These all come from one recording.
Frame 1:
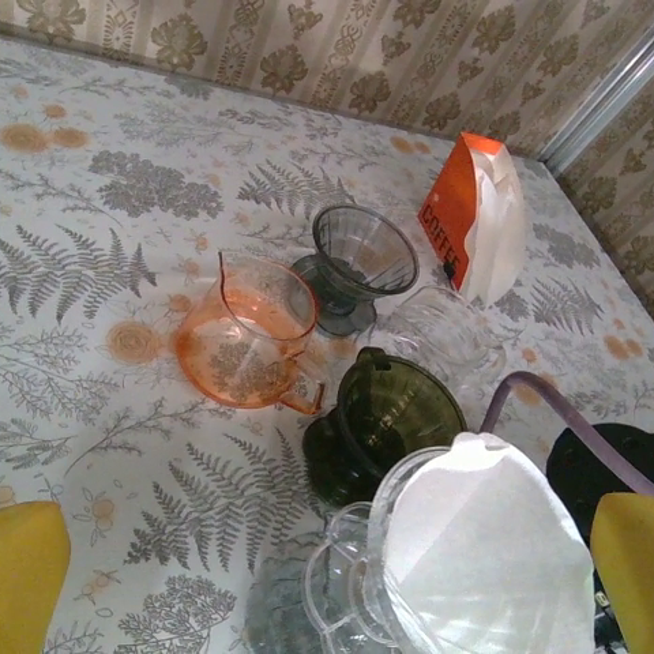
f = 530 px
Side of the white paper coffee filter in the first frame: right.
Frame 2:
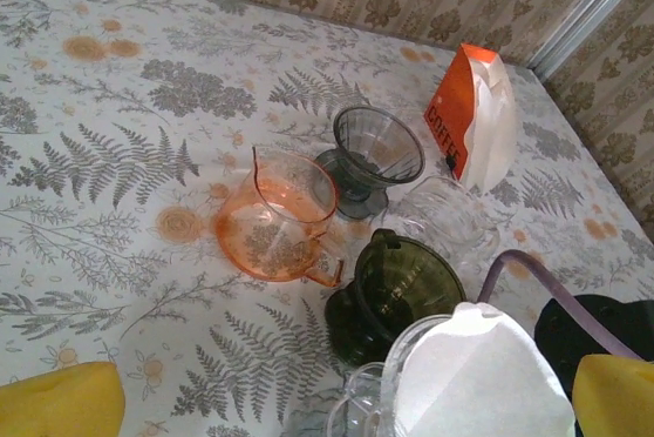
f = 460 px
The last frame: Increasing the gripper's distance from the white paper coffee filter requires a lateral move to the left.
